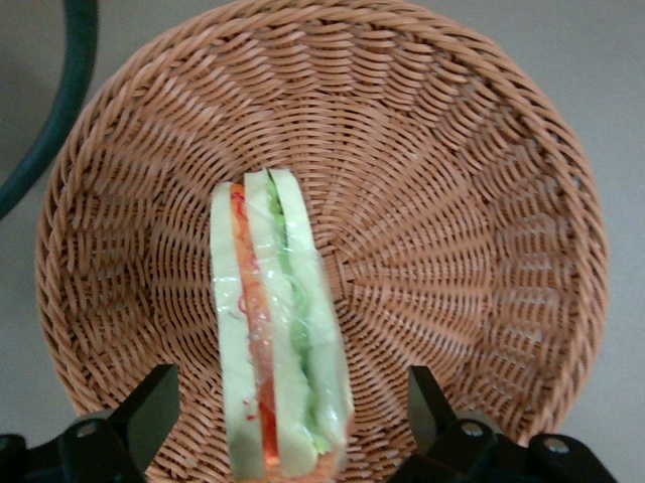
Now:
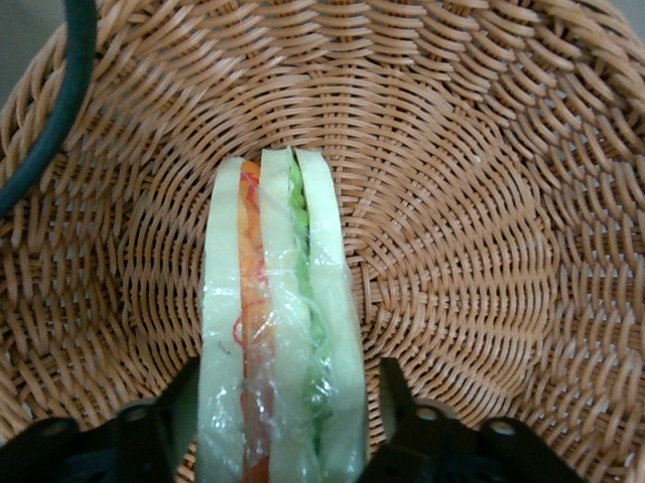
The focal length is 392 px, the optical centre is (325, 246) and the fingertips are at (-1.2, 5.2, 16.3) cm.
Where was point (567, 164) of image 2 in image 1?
[482, 150]
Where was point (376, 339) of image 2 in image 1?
[355, 310]
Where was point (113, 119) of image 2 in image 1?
[129, 167]
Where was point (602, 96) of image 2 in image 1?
[490, 99]
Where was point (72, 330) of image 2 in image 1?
[118, 332]
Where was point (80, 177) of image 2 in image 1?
[109, 214]
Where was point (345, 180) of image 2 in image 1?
[312, 187]
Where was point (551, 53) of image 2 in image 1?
[449, 73]
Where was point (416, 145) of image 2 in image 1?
[364, 152]
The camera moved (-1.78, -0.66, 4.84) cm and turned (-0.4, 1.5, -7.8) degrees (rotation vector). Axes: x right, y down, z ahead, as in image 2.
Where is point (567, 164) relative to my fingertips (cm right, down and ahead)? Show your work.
In image 1: (482, 150)
Lens distortion: small
Without the rotation = (482, 150) rotated by (0.4, -1.5, 7.8) degrees = (482, 169)
Disparity in x = 482 - 567 = -85 px
Pixels from centre = 482 - 325 = 157 px
Depth = (focal length * move right - pixels from centre * move ahead) / disparity = (392 * (-1.78) - 157 * 4.84) / (-85) = (-697.76 - 759.88) / (-85) = -1457.64 / (-85) = 17.1 cm
Right of the camera = (x - centre x) * depth / focal length = (567 - 325) * 17.1 / 392 = 10.6 cm
Down from the camera = (y - centre y) * depth / focal length = (164 - 246) * 17.1 / 392 = -3.6 cm
Offset = (right, down, depth) - fingertips = (10.6, -3.6, 17.1) - (-1.2, 5.2, 16.3) = (11.8, -8.8, 0.8) cm
Between the fingers? no
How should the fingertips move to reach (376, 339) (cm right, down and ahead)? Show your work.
In image 1: (355, 310)
Lens distortion: small
Without the rotation = (355, 310) rotated by (0.4, -1.5, 7.8) degrees = (336, 310)
Disparity in x = 336 - 376 = -40 px
Pixels from centre = 336 - 325 = 11 px
Depth = (focal length * move right - pixels from centre * move ahead) / disparity = (392 * (-1.78) - 11 * 4.84) / (-40) = (-697.76 - 53.24) / (-40) = -751 / (-40) = 18.8 cm
Right of the camera = (x - centre x) * depth / focal length = (376 - 325) * 18.8 / 392 = 2.4 cm
Down from the camera = (y - centre y) * depth / focal length = (339 - 246) * 18.8 / 392 = 4.5 cm
Offset = (right, down, depth) - fingertips = (2.4, 4.5, 18.8) - (-1.2, 5.2, 16.3) = (3.6, -0.7, 2.5) cm
Between the fingers? no
